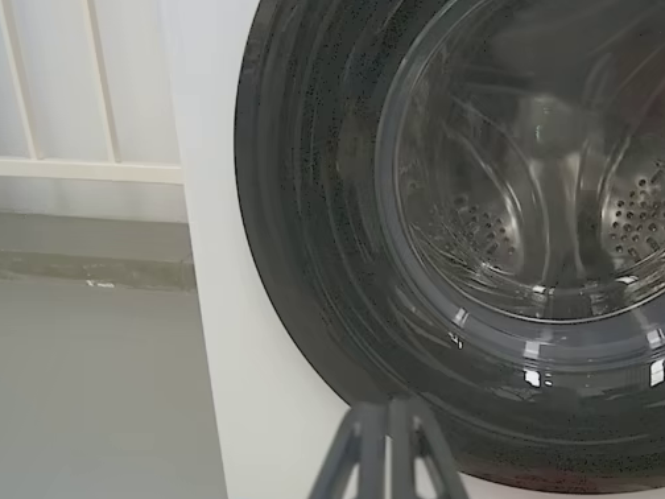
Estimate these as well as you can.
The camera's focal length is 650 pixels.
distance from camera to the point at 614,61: 0.41 m
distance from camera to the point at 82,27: 1.24 m
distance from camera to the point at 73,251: 1.34 m
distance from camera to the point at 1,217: 1.50 m
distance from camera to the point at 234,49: 0.43 m
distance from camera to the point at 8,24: 1.25 m
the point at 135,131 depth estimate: 1.29 m
